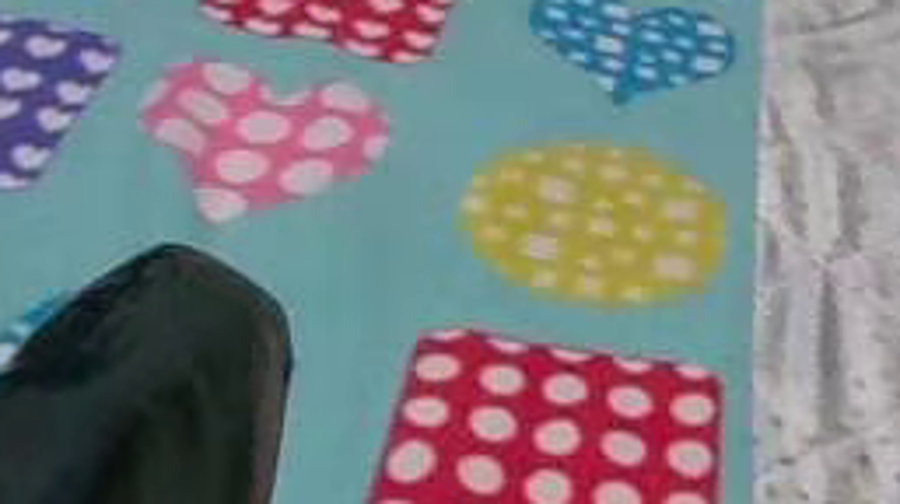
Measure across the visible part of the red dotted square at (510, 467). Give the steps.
Actual size ~ 13.7 cm
Edge pixels: (387, 446), (715, 503)
Apparent size = sqrt((715 - 387)**2 + (503 - 446)**2) = 333 px
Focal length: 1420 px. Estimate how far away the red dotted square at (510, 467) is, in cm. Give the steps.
Distance from the camera = focal length * actual size / apparent size = 1420 * 13.7 / 333 = 58.4 cm
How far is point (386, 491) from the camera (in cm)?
56.1
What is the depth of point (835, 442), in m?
0.64
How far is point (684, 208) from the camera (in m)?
0.75
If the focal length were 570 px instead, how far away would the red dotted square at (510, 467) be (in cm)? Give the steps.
Distance from the camera = focal length * actual size / apparent size = 570 * 13.7 / 333 = 23.5 cm
